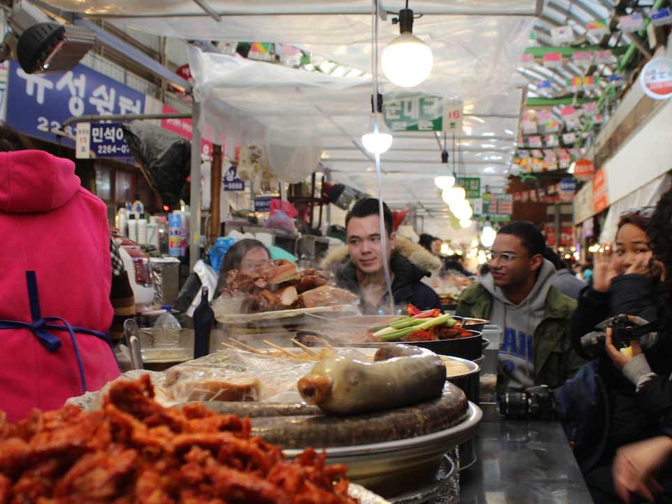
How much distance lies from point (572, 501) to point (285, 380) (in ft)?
2.98

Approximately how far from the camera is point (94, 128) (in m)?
7.77

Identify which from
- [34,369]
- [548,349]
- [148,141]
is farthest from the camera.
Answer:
[148,141]

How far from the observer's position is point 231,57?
20.3ft

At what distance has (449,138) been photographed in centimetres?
991

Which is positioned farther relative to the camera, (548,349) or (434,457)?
(548,349)

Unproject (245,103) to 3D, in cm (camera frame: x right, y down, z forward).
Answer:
(-98, -162, 668)

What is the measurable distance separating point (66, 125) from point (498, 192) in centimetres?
2136

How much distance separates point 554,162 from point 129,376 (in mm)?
27582

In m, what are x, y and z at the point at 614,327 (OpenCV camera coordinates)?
(1.39, 0.38, 3.03)

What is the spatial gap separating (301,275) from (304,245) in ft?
21.7

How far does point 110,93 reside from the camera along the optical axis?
9955 mm

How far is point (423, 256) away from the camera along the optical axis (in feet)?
14.1

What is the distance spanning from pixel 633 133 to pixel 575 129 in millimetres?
11247

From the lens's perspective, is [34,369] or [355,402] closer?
[355,402]

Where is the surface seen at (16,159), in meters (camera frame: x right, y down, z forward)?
(-1.15, -0.33, 2.22)

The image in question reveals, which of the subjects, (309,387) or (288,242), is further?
(288,242)

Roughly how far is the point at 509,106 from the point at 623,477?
6.51 m

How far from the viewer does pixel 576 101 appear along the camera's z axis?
2201 centimetres

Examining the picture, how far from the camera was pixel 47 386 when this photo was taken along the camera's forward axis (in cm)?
217

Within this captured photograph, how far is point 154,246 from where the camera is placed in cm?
696

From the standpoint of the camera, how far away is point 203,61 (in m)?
6.14

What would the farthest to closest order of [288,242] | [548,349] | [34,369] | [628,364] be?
[288,242], [548,349], [628,364], [34,369]
